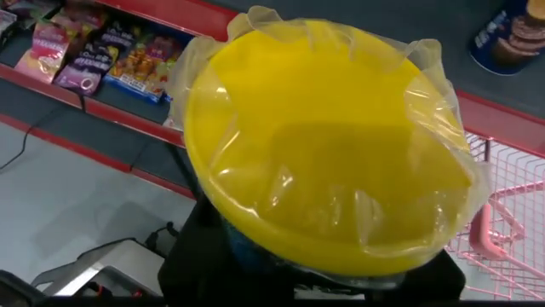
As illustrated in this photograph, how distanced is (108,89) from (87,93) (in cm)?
5.2

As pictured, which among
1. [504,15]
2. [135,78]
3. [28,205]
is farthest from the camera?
[28,205]

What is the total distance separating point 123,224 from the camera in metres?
1.096

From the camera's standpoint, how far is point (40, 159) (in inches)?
45.74

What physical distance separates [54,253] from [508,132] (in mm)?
1361

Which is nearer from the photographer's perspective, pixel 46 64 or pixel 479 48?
pixel 479 48

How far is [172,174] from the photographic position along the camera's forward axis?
1087 mm

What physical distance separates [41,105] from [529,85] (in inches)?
58.97

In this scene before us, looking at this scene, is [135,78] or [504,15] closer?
[504,15]

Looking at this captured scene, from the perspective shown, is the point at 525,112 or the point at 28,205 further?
the point at 28,205

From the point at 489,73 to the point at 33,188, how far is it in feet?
4.802

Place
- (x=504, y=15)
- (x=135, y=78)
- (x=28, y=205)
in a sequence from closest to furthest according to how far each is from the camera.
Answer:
(x=504, y=15) < (x=135, y=78) < (x=28, y=205)

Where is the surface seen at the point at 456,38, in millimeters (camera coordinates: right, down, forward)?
(224, -143, 340)

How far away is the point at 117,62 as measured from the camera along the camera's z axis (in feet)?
2.463

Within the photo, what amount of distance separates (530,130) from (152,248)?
110.3 centimetres

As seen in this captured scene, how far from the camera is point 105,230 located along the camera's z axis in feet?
3.561

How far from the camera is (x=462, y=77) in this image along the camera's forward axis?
0.310m

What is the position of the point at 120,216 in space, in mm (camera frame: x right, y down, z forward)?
(-598, 235, 1105)

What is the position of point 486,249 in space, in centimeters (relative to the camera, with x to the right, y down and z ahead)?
(34.8, 15.1, 45.9)

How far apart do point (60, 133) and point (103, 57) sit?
544 mm

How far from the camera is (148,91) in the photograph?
720 mm

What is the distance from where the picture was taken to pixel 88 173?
1.152m

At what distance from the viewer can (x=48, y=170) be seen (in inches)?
45.19
